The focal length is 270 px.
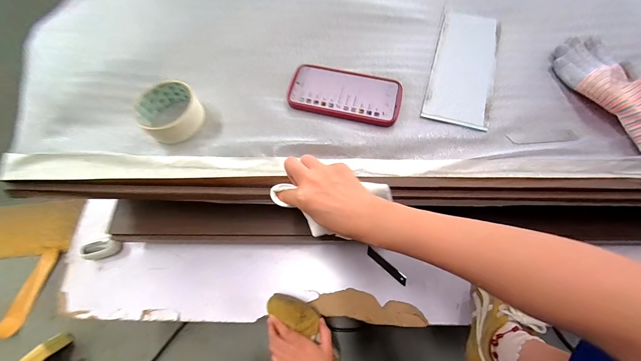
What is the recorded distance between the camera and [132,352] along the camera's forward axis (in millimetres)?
684

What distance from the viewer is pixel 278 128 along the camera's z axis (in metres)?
0.397

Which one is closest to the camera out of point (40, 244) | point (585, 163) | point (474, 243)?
point (474, 243)

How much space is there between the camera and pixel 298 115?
1.330ft

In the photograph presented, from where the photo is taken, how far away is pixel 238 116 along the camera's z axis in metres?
0.416

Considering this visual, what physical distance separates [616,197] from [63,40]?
884 mm

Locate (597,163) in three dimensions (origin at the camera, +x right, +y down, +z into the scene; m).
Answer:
(0.369, -0.023, 0.362)

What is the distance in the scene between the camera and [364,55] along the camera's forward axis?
1.498 ft

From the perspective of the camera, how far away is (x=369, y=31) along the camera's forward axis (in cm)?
46.8

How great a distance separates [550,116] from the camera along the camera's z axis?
401 millimetres

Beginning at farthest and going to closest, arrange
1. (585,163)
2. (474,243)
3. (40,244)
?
(40,244), (585,163), (474,243)

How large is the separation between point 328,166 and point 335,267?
0.317 metres

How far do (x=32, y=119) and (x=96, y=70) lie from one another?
4.54 inches

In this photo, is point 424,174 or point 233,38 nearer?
point 424,174

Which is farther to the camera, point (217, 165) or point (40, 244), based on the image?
point (40, 244)

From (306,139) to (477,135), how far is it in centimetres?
24.7

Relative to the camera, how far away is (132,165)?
39.3 cm

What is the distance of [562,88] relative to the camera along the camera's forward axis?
42.2 cm

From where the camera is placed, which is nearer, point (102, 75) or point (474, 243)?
point (474, 243)

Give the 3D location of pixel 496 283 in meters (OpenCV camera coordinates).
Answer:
(0.149, 0.087, 0.229)

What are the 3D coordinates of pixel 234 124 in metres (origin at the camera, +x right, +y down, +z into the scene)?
(-0.129, -0.084, 0.409)

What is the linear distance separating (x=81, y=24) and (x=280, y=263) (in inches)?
22.82

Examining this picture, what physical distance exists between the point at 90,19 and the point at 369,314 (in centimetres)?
76.6
